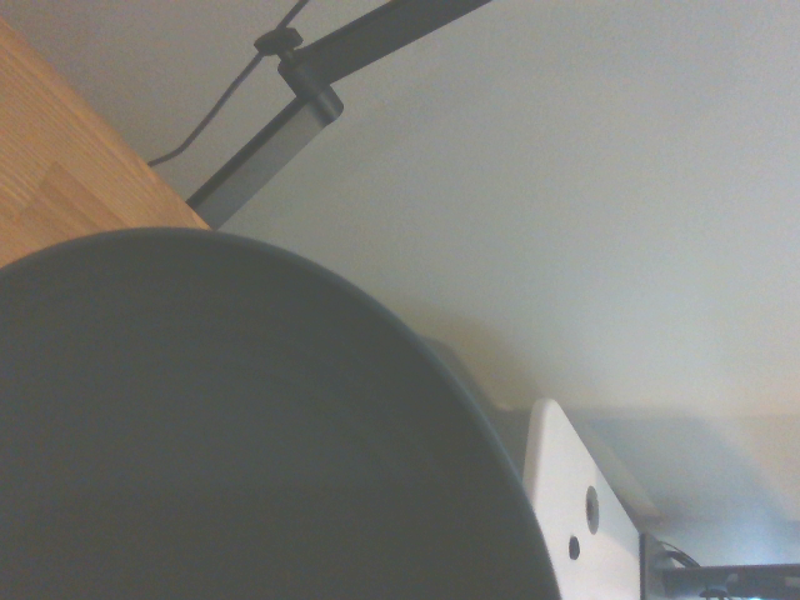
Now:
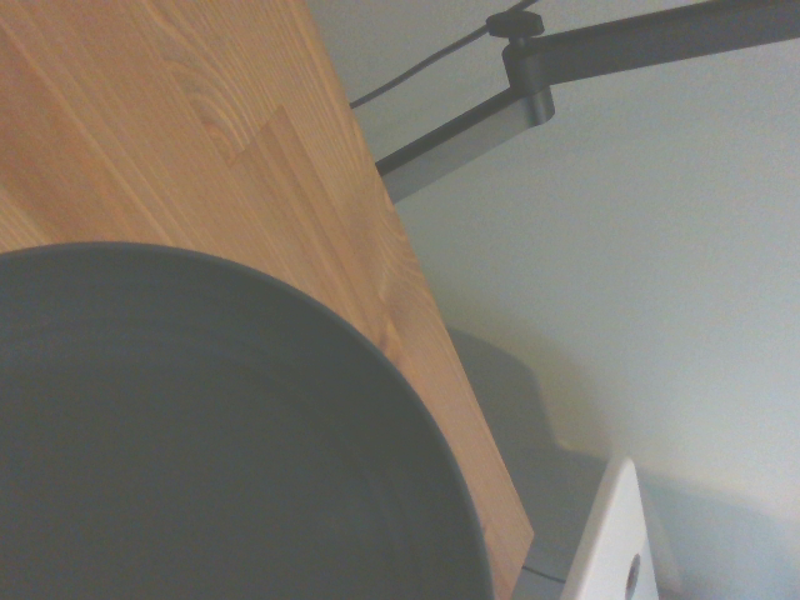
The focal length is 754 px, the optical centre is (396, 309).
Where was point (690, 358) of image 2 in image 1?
[576, 293]
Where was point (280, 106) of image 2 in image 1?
[54, 162]
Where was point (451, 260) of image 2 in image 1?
[343, 263]
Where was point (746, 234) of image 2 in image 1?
[576, 169]
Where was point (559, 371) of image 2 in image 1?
[473, 338]
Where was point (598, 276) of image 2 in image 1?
[470, 242]
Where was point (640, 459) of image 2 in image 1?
[573, 399]
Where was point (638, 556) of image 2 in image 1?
[592, 489]
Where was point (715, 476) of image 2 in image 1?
[642, 396]
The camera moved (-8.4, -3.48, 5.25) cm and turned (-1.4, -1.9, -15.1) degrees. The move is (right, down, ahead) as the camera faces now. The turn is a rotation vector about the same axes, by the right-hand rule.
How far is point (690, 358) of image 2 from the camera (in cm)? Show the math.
Same point in image 1: (576, 293)
Lens distortion: small
With the camera's turn undone = (576, 293) rotated by (1.4, 1.9, 15.1) degrees = (603, 326)
Disparity in x = 603 − 690 = -87 px
Pixels from centre = 603 − 396 = 207 px
Depth = (focal length × move right − pixels from centre × move ahead) ÷ disparity = (754 × (-8.4) − 207 × 5.25) ÷ (-87) = (-6333.6 − 1086.75) ÷ (-87) = -7420.35 ÷ (-87) = 85.3 cm
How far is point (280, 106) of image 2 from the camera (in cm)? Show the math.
Same point in image 1: (54, 162)
Lens distortion: small
With the camera's turn undone = (54, 162) rotated by (1.4, 1.9, 15.1) degrees = (133, 65)
Disparity in x = 133 − 280 = -147 px
Pixels from centre = 133 − 396 = -263 px
Depth = (focal length × move right − pixels from centre × move ahead) ÷ disparity = (754 × (-8.4) − (-263) × 5.25) ÷ (-147) = (-6333.6 − (-1380.75)) ÷ (-147) = -4952.85 ÷ (-147) = 33.7 cm
